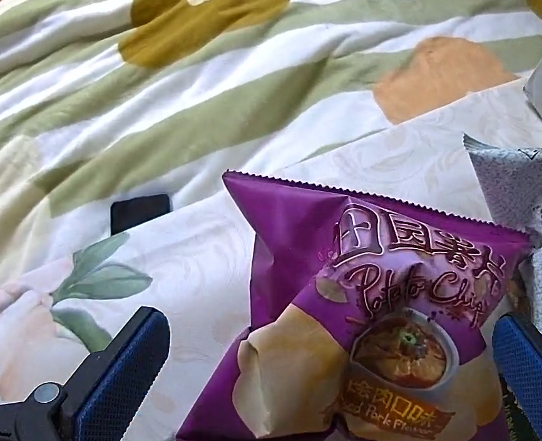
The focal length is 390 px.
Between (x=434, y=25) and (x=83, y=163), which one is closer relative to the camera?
(x=83, y=163)

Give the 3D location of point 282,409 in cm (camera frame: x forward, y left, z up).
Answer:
(11.7, -0.2, -6.2)

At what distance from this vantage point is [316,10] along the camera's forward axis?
0.53 m

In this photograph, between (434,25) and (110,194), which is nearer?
(110,194)

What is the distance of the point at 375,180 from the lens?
226 millimetres

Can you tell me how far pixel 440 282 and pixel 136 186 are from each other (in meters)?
0.40

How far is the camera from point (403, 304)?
0.11 meters

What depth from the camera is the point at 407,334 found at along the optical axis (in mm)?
112

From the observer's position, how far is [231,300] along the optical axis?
0.20 m

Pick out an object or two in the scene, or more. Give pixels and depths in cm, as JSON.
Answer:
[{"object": "purple potato chip bag", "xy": [370, 334], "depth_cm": 11.4}]

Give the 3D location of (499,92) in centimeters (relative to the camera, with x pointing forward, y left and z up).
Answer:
(25.2, -17.7, 10.1)

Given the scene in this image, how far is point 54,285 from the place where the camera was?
0.21 meters

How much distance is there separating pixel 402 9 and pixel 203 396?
64.6 centimetres

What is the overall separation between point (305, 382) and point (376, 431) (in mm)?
39

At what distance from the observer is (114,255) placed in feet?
0.71

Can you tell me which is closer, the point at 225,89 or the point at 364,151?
the point at 364,151

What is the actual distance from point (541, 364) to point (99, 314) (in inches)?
8.09

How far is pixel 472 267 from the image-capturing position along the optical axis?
4.48 inches
